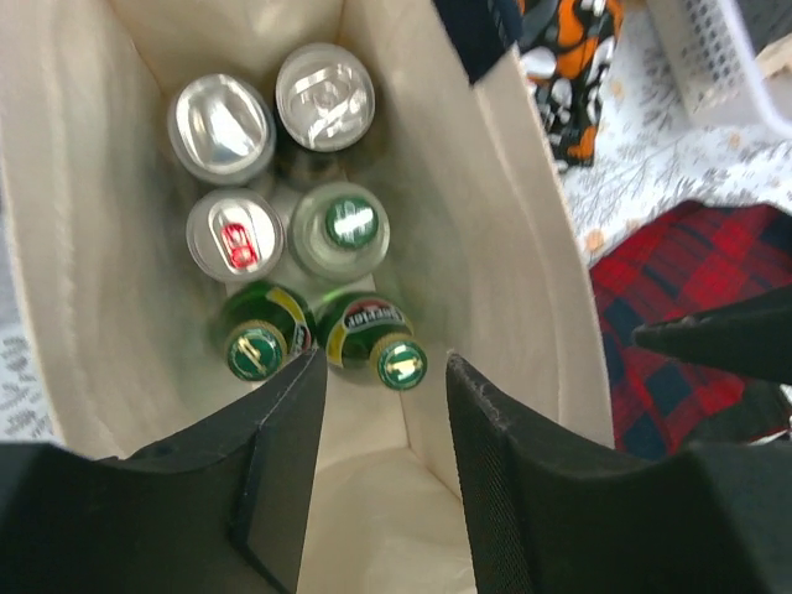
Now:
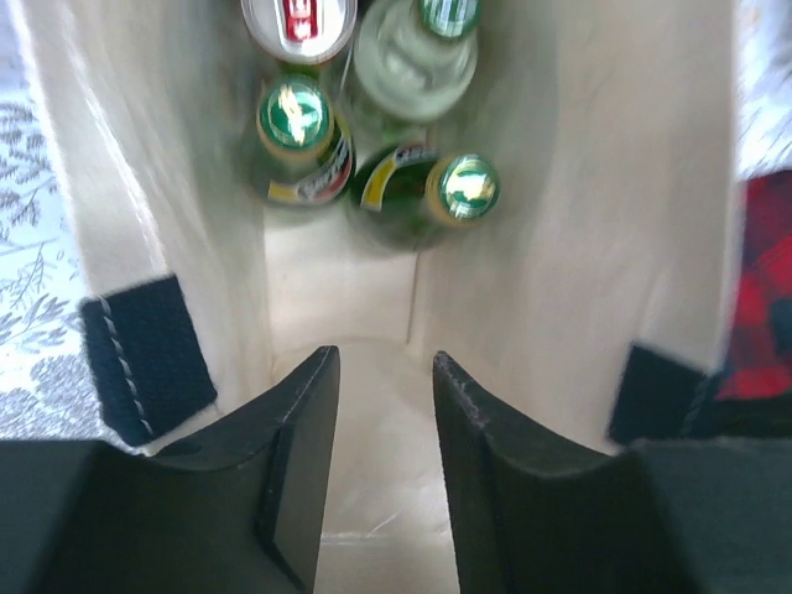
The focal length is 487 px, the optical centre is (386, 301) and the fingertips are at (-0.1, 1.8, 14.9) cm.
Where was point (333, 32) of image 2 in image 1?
[269, 251]
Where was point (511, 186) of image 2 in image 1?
[447, 319]
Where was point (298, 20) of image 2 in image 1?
[239, 249]
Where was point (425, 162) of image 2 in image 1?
[370, 328]
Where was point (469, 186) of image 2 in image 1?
[403, 366]
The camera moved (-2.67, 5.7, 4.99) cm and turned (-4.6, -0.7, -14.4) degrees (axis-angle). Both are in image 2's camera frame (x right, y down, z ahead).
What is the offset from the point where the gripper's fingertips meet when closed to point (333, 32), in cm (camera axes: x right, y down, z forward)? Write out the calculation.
Match in image 1: (269, 251)
Lens distortion: small
With the camera's turn undone = (269, 251) rotated by (4.6, 0.7, 14.4) degrees = (295, 184)
Parallax in y = 184 − 32 = 152 px
Pixels from centre = 184 − 301 = -117 px
Depth = (focal length × move down − pixels from centre × move ahead) / parallax = (487 × 5.7 − (-117) × 4.99) / 152 = (2775.9 − (-583.83)) / 152 = 3359.73 / 152 = 22.1 cm
Right of the camera = (x − centre x) × depth / focal length = (333 − 386) × 22.1 / 487 = -2.4 cm
Down from the camera = (y − centre y) × depth / focal length = (32 − 301) × 22.1 / 487 = -12.2 cm
Offset = (right, down, depth) − fingertips = (-2.4, -12.2, 22.1) − (-0.1, 1.8, 14.9) = (-2.3, -14.0, 7.2) cm
Would the fingertips close on that exact spot? no
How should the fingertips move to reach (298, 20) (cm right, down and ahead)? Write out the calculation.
Match in image 1: (239, 249)
Lens distortion: small
With the camera's turn undone = (239, 249) rotated by (4.6, 0.7, 14.4) degrees = (266, 175)
Parallax in y = 175 − 20 = 155 px
Pixels from centre = 175 − 301 = -126 px
Depth = (focal length × move down − pixels from centre × move ahead) / parallax = (487 × 5.7 − (-126) × 4.99) / 155 = (2775.9 − (-628.74)) / 155 = 3404.64 / 155 = 22.0 cm
Right of the camera ≈ -4.0 cm
Down from the camera ≈ -12.9 cm
Offset = (right, down, depth) − fingertips = (-4.0, -12.9, 22.0) − (-0.1, 1.8, 14.9) = (-3.9, -14.7, 7.1) cm
Would the fingertips close on that exact spot? no
